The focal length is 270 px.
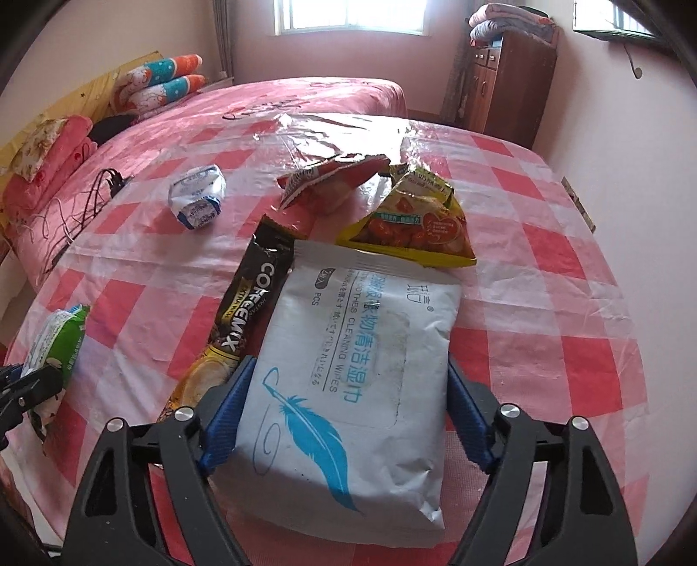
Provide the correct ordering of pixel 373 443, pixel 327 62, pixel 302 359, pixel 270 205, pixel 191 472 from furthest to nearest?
pixel 327 62
pixel 270 205
pixel 302 359
pixel 373 443
pixel 191 472

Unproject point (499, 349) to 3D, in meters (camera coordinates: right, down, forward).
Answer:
(0.081, 0.033, 0.129)

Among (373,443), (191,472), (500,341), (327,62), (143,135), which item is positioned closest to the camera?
(191,472)

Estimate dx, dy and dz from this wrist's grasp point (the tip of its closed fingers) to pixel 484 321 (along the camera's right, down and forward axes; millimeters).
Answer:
(76, -17, 11)

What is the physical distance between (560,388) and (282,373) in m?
0.149

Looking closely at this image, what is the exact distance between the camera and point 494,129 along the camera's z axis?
112.7 cm

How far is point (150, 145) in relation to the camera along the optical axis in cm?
68.8

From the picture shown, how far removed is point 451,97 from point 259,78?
190.4 centimetres

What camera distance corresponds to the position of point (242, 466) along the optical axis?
76 mm

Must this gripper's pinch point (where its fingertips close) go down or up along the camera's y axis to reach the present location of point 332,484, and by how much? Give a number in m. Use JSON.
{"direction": "down", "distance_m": 0.029}

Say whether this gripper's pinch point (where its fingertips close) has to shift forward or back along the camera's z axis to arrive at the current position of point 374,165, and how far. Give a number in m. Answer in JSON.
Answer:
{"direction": "forward", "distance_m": 0.019}

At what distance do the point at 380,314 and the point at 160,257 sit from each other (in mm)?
179

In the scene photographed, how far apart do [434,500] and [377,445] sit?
32mm

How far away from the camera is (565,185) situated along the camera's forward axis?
781 millimetres

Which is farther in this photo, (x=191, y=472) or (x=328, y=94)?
(x=328, y=94)

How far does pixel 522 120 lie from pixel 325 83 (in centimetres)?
107.2

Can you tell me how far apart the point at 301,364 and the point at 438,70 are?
2.629 metres

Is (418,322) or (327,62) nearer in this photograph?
(418,322)

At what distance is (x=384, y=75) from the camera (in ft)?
6.090

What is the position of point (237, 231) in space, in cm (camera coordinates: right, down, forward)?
(-8.6, -4.3, 18.9)

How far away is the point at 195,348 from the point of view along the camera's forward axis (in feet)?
0.425

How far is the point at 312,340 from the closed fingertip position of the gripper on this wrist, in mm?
29

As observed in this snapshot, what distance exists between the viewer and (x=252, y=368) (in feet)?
0.340

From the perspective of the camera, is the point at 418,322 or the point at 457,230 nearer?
the point at 418,322

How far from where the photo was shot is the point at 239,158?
275 mm

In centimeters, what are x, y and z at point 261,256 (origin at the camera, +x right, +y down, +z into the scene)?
(-5.1, -1.8, 14.6)

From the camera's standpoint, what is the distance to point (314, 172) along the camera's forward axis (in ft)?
0.508
